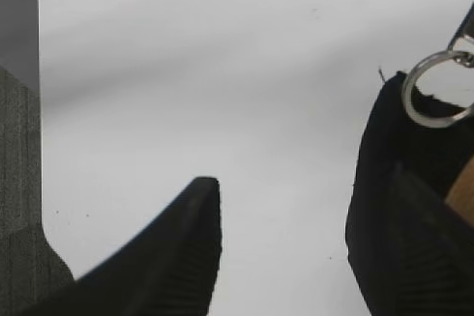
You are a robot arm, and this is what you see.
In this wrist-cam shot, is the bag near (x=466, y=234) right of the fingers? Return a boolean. true
